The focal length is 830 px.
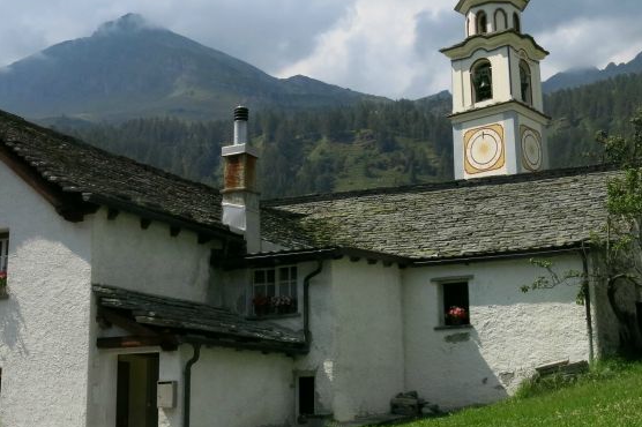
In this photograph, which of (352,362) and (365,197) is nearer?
(352,362)

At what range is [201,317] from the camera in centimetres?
1561

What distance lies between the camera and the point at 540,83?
4193cm

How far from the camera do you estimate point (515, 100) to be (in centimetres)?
3741

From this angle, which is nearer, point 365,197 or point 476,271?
point 476,271

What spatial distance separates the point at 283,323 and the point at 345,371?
5.49 feet

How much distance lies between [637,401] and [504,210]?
9090 millimetres

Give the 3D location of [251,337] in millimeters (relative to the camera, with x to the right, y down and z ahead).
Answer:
(-1297, 2316, 15461)

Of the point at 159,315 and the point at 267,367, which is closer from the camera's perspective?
the point at 159,315

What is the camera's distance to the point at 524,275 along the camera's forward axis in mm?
19031

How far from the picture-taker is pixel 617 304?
1971cm

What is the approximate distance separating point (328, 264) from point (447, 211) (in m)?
5.60

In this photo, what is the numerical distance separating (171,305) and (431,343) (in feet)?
22.6

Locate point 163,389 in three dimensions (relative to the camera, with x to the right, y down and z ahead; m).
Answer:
(-2.61, 2.92, 13.81)

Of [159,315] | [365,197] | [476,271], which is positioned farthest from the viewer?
[365,197]

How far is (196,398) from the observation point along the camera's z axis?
1421 centimetres

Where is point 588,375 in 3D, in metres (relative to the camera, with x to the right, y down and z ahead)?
(5.68, 3.45, 17.38)

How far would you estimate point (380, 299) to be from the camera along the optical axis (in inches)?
760

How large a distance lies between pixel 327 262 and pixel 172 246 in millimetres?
3244

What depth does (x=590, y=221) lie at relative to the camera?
63.4 ft

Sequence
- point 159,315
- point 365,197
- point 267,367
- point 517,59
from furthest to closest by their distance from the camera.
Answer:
point 517,59, point 365,197, point 267,367, point 159,315

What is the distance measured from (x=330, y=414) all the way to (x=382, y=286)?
3.71 m

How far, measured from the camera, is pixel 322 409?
16970 mm
